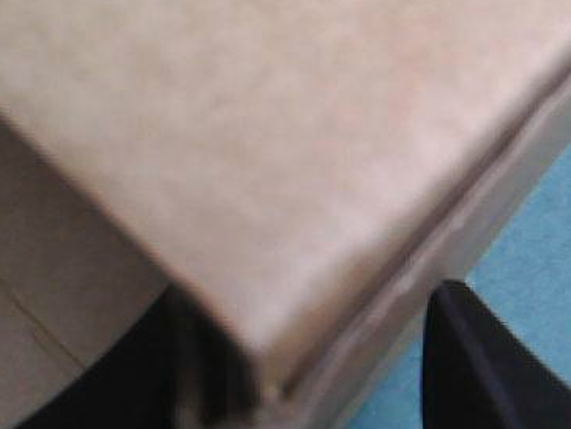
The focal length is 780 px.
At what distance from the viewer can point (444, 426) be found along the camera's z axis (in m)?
0.107

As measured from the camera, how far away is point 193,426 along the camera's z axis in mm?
107

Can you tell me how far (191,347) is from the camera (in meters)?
0.102

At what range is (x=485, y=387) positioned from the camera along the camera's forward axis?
89 mm

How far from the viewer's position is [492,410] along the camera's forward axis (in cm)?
8.5

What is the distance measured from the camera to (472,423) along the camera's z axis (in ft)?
0.307

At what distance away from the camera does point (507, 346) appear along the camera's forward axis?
98 mm

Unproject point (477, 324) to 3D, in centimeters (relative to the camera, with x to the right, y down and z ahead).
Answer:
(2.5, 1.4, 10.4)

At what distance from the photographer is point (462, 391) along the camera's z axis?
97 millimetres

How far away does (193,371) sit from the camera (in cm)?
10.4
